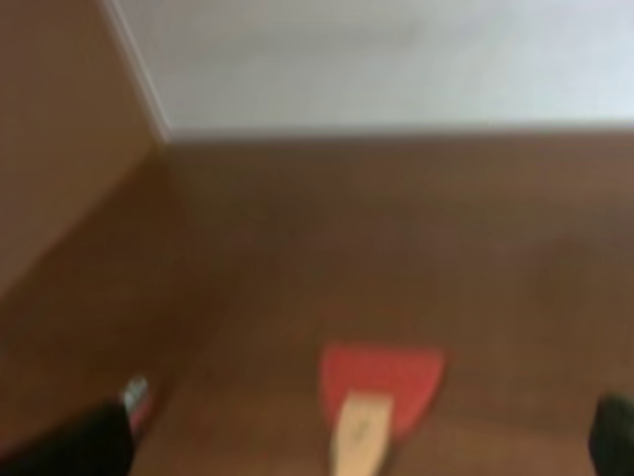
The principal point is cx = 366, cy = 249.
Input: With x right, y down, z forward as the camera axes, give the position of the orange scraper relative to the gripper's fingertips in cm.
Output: (1.1, 6.4, 26.7)
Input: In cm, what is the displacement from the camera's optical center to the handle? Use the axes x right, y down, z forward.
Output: (-0.3, 12.4, 32.0)
